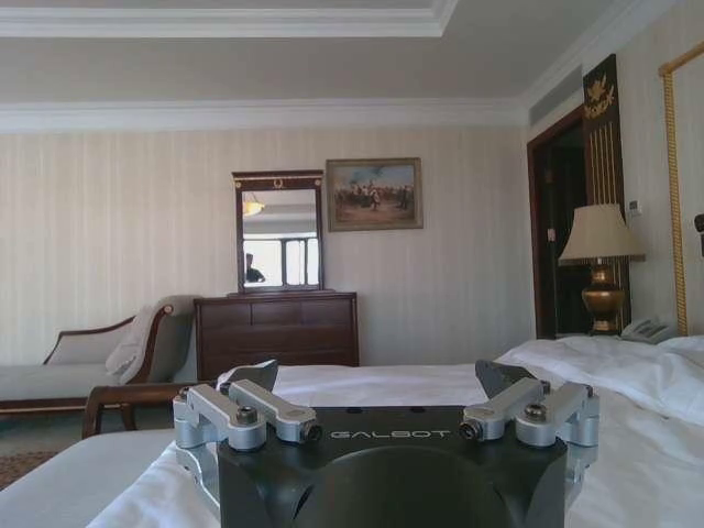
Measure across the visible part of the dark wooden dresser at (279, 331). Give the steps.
Real span ≈ 112.6 cm
Edges: (196, 339), (356, 324)
Span in the image = sqrt((356 - 196)^2 + (339 - 324)^2) = 161 px
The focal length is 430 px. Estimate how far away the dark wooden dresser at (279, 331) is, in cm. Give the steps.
Depth = focal length * real span / span in the image = 430 * 112.6 / 161 = 300.7 cm
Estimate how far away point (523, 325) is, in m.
3.676
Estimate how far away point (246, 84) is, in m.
3.248
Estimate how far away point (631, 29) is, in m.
2.422
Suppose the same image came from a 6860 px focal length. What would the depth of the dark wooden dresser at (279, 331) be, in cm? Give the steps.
Depth = focal length * real span / span in the image = 6860 * 112.6 / 161 = 4797.7 cm
